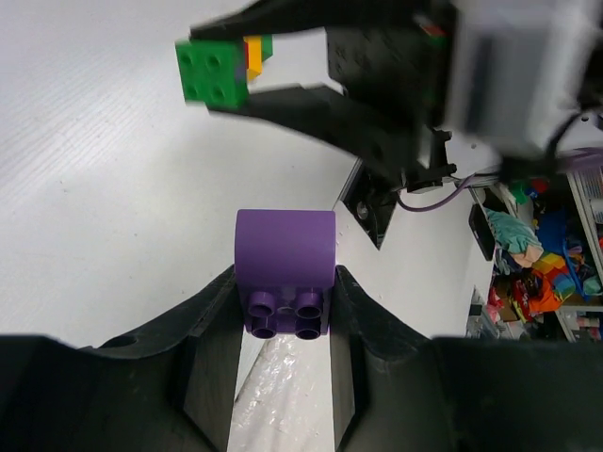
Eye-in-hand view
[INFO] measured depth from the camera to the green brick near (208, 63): 19.8 cm
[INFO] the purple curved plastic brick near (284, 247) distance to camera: 11.1 cm
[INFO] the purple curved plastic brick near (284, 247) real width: 3.0 cm
